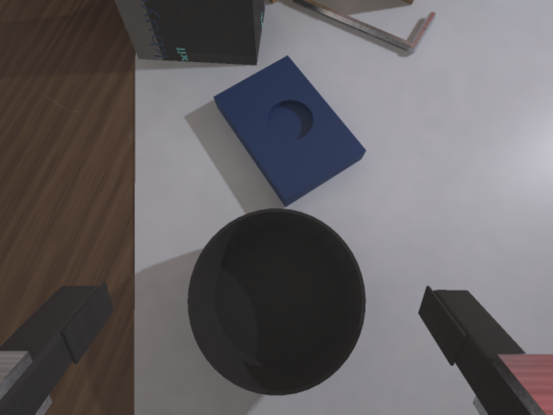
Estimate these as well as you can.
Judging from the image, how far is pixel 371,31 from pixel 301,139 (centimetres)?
8.8
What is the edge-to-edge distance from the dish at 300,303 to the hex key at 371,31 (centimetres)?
12.4
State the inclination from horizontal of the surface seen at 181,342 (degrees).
0
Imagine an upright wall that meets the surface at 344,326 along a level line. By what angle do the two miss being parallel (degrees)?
10
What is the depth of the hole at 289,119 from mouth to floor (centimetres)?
0.4
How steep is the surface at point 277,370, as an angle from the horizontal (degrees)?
79
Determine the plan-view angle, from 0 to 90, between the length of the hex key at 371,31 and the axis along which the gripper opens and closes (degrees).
31
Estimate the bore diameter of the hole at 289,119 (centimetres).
2.4
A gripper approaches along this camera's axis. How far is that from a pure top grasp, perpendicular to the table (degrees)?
16
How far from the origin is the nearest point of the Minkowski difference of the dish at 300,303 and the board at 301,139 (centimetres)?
0.9
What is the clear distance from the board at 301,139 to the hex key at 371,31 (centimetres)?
4.5
